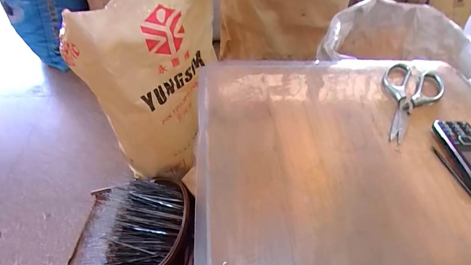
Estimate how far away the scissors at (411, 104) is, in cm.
45.4
